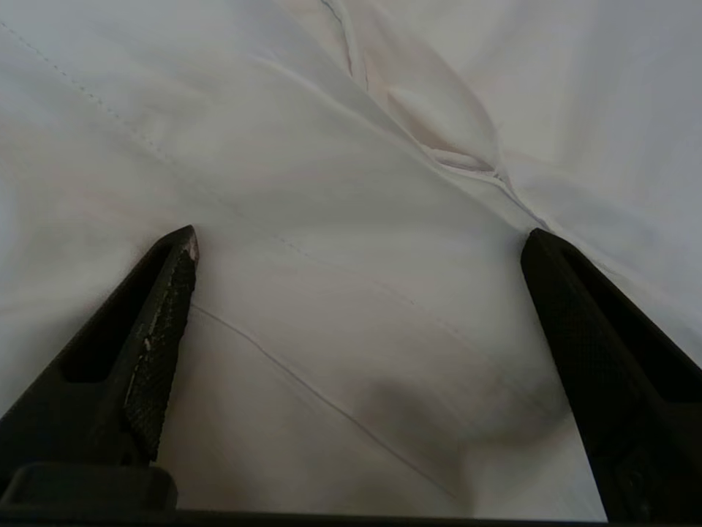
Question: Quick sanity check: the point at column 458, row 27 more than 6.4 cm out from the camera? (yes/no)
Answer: yes

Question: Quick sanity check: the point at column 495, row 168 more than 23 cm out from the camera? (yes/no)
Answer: no

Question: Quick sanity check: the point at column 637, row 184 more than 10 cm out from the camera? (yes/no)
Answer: yes

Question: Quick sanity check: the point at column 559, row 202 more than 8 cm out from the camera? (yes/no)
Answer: yes

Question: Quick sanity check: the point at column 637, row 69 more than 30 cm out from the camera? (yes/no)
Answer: no

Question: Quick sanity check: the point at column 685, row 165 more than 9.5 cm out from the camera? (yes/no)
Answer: yes

